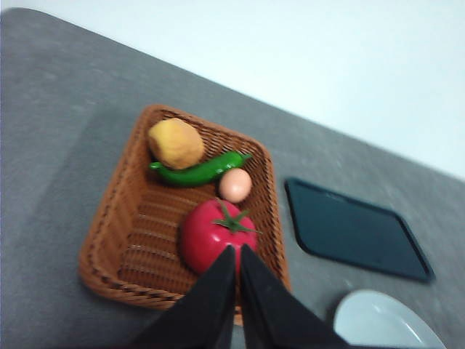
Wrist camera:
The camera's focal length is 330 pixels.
(1) If pixels are streamed from the bottom row upward, does the egg at (236, 181) arrive after the glossy red tomato at (205, 238)?
Solution: Yes.
(2) Pushing the brown wicker basket at (131, 265) rightward: does that bring it nearer the image centre?
Solution: Yes.
(3) With the camera held level facing north, which way from centre lies the brown wicker basket at (131, 265), east or west?
Solution: West.
(4) A graduated filter darkens the photo progressively toward its top edge. Which of the green pepper at (202, 174) or the glossy red tomato at (205, 238) gets darkened more?
Solution: The green pepper.
